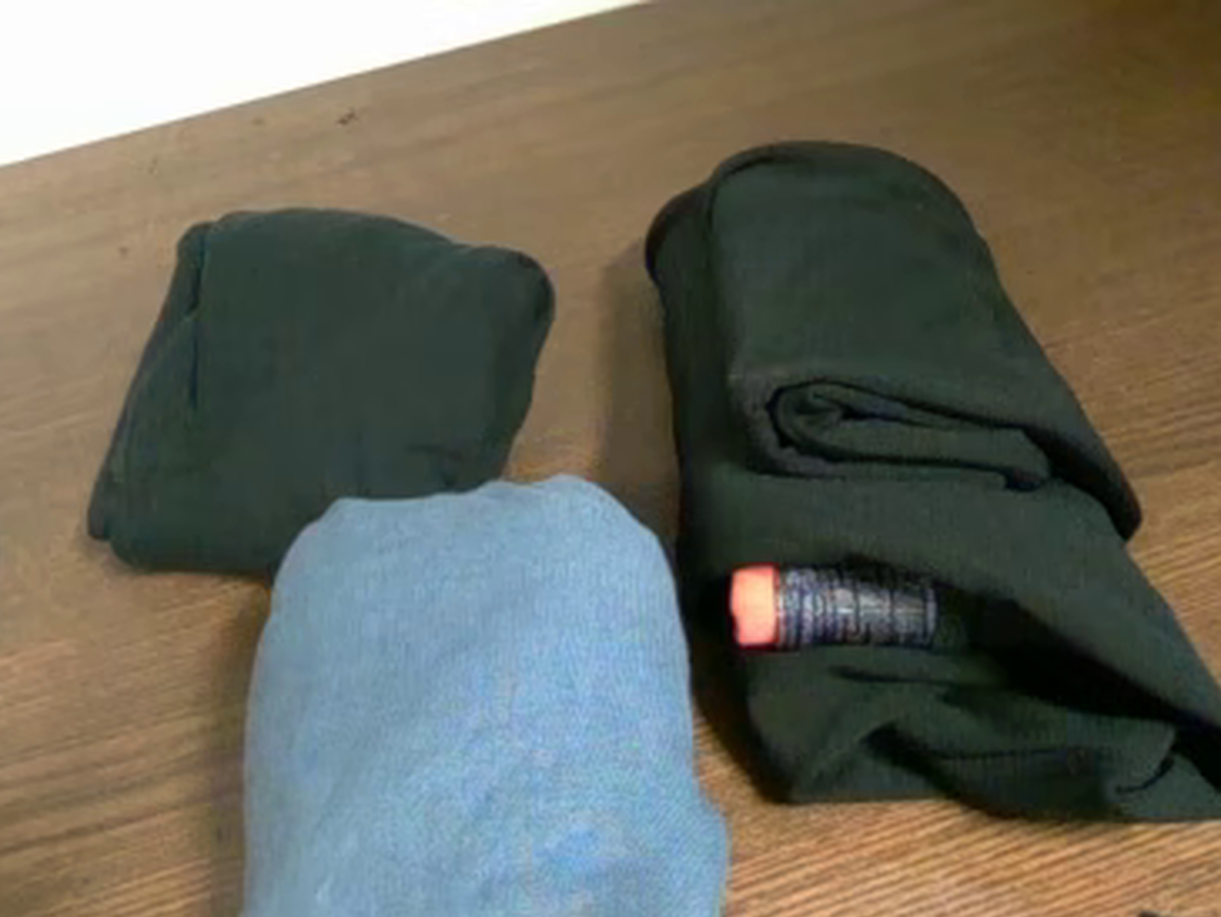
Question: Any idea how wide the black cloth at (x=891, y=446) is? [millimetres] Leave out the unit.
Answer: 108

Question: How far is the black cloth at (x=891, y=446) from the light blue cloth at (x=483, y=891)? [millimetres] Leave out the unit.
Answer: 147

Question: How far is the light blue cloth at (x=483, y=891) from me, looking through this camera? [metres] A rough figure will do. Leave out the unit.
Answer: 0.18

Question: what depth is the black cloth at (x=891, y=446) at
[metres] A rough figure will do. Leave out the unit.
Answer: 0.26

